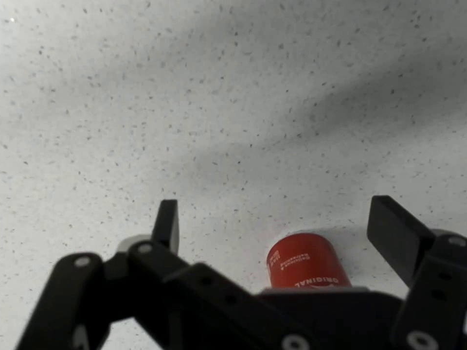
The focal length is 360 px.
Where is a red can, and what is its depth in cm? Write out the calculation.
Position in the image: (303, 264)
Edge pixels: (266, 260), (338, 260)
Size in the image = 338 - 266 = 72 px
True size: about 5.5 cm
Distance from the camera = focal length * true size / size in the image = 360 * 5.5 / 72 = 27.5 cm
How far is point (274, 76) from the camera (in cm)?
22.5
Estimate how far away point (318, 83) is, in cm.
22.8
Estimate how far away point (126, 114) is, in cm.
23.6
